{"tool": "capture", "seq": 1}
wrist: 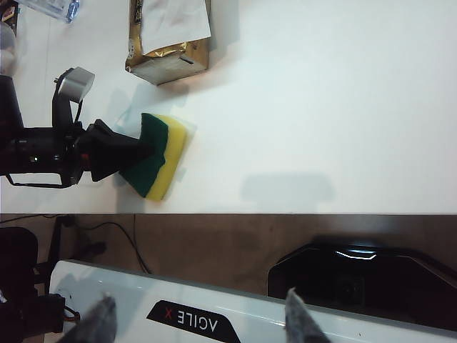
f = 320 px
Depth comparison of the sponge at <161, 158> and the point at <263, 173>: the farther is the sponge at <161, 158>.
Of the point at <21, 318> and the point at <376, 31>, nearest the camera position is the point at <376, 31>.
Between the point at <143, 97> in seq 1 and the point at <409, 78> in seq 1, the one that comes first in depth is the point at <409, 78> in seq 1.
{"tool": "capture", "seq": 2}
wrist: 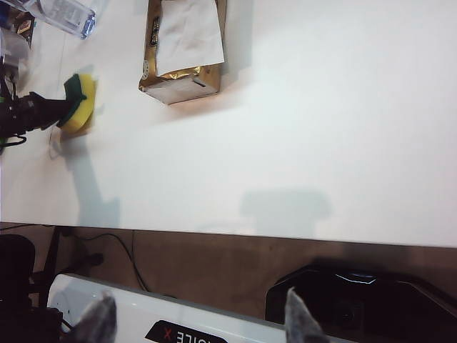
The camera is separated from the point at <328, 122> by 319 millimetres.
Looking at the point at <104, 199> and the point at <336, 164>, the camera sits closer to the point at <336, 164>.
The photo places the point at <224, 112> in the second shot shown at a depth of 405 millimetres.
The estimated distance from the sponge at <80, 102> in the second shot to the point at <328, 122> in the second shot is 458 millimetres.
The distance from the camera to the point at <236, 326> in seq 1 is 343 millimetres.
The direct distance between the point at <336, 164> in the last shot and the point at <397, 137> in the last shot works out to 57 millimetres.
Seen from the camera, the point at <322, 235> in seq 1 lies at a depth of 1029 millimetres.
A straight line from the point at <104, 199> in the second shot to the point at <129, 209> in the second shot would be 70 millimetres long.
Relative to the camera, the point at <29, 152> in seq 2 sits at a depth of 737 millimetres.
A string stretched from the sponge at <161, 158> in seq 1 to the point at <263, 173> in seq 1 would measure 143 millimetres.
